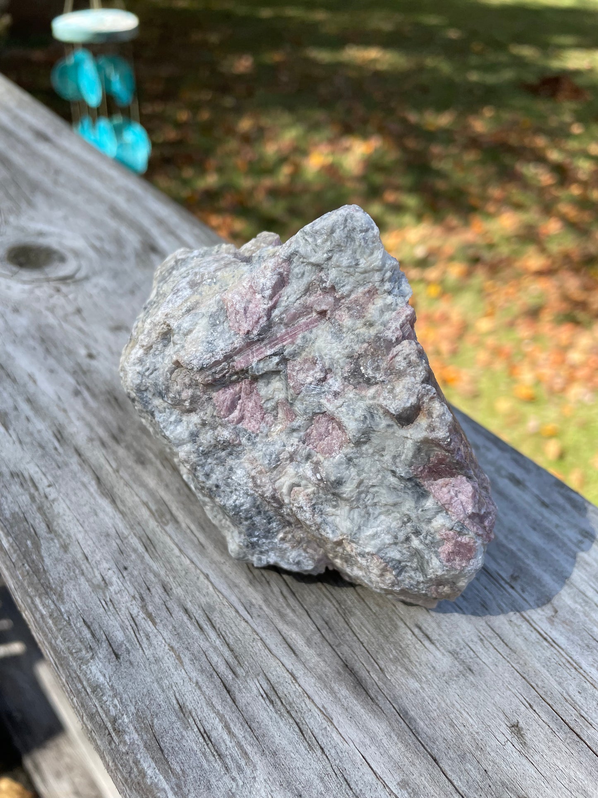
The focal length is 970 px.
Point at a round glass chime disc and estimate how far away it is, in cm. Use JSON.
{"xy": [95, 26], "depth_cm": 100.4}
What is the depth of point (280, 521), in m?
0.652
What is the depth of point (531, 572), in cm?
67.7
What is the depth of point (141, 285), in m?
0.794
